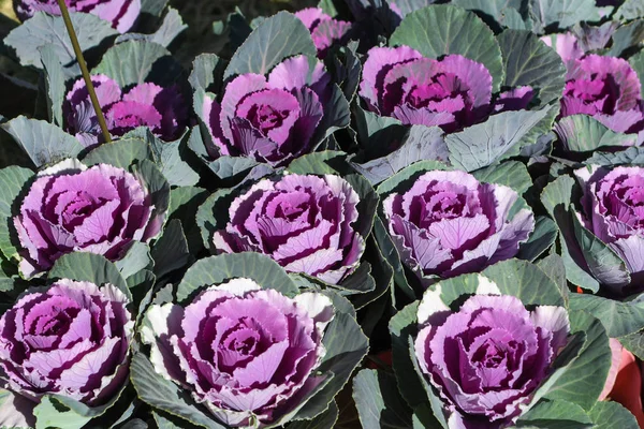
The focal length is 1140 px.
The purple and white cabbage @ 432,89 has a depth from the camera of 44 in.
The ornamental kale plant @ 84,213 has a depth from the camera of 40 in.
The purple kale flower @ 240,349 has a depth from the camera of 36 in.
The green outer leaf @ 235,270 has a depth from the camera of 38 in.
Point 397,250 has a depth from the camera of 40 in.
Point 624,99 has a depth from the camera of 46 in.
